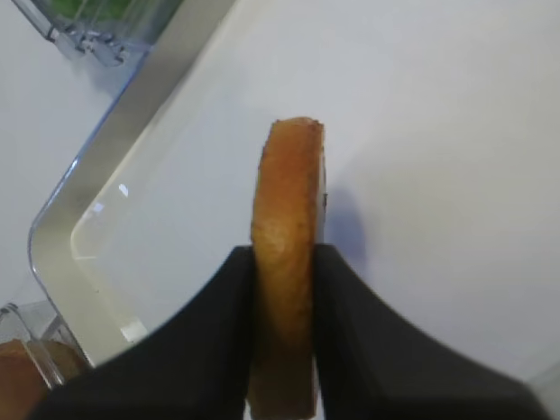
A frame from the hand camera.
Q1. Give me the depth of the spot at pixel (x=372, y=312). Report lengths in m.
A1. 0.084 meters.

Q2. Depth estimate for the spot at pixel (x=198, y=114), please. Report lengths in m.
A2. 0.250 meters.

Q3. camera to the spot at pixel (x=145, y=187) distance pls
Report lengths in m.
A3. 0.274 meters.

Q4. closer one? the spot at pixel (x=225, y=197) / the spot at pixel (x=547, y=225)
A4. The spot at pixel (x=547, y=225).

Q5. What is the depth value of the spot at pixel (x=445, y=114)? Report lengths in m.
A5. 0.193 meters.

